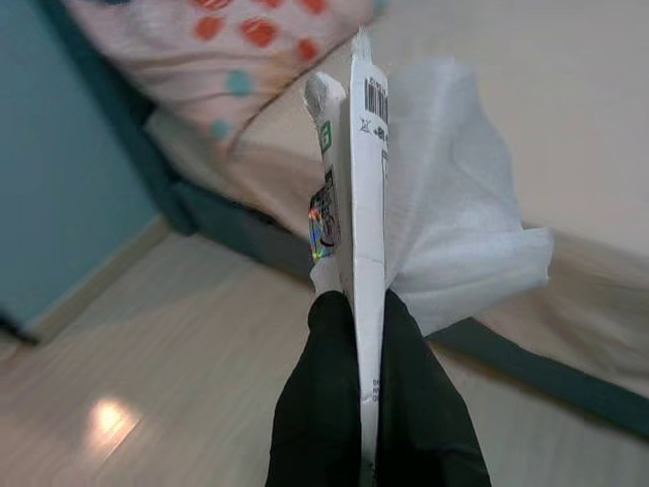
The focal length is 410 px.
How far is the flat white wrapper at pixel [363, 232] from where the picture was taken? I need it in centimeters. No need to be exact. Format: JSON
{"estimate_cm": 8}
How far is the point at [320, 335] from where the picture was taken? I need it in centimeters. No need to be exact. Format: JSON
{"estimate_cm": 7}
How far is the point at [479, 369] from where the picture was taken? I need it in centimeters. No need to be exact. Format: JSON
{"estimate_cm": 83}
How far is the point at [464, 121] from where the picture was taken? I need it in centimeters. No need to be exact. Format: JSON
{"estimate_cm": 13}
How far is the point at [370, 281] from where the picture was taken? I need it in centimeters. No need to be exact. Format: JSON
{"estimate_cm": 8}
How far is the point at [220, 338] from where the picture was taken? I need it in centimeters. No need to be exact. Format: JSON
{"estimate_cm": 94}
